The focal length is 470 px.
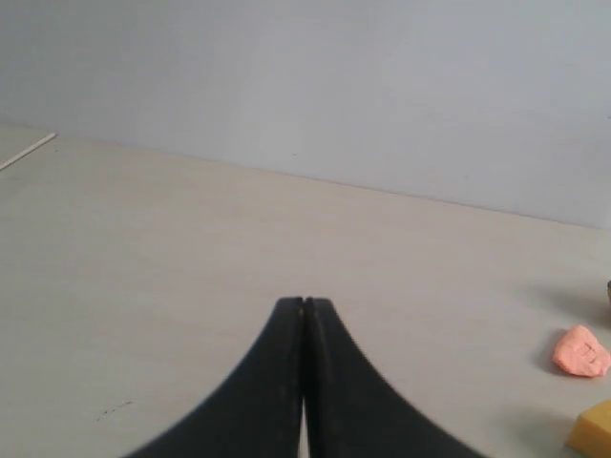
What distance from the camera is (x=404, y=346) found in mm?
419

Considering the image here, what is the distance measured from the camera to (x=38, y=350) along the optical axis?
14.04 inches

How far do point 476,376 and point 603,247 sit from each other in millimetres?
378

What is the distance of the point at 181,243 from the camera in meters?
0.508

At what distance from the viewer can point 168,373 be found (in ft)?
1.166

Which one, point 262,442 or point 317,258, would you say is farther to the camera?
point 317,258

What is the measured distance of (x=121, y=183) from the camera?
61.1cm

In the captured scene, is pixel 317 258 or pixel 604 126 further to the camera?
pixel 604 126

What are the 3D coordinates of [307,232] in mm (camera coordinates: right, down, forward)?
(5, 30, 571)

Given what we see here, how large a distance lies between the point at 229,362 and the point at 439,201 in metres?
0.446

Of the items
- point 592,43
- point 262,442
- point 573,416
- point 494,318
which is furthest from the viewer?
point 592,43

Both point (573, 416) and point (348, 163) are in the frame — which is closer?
point (573, 416)

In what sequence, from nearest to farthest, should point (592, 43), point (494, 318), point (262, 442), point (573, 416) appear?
point (262, 442), point (573, 416), point (494, 318), point (592, 43)

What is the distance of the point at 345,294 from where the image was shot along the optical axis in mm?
473

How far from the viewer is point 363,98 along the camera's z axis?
0.645m

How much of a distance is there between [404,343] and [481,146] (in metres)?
0.358

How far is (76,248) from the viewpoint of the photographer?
1.557 feet

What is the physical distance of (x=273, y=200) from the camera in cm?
63.1

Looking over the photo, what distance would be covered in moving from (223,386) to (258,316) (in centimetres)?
35.6

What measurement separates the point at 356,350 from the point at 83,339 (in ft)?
1.130

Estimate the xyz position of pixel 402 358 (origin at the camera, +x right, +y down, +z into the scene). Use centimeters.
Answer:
(8.5, 12.9, 40.5)

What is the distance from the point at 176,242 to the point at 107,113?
29.7 centimetres

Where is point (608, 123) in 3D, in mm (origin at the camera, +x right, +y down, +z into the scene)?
(410, -113, 638)
